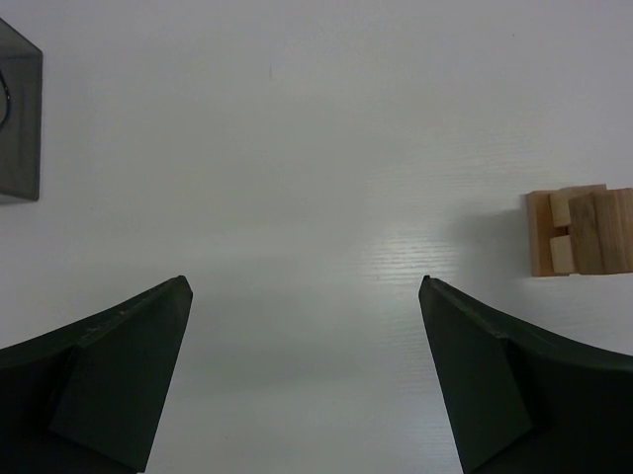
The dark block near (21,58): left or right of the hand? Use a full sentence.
For alignment with the dark block near (21,58), the direction of travel is left.

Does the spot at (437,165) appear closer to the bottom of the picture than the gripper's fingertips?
No.

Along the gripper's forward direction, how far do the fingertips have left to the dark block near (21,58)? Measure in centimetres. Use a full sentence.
In the gripper's forward direction, the gap from the tips to the dark block near (21,58) measures 27.5 cm.

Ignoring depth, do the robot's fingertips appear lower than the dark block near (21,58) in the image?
Yes.

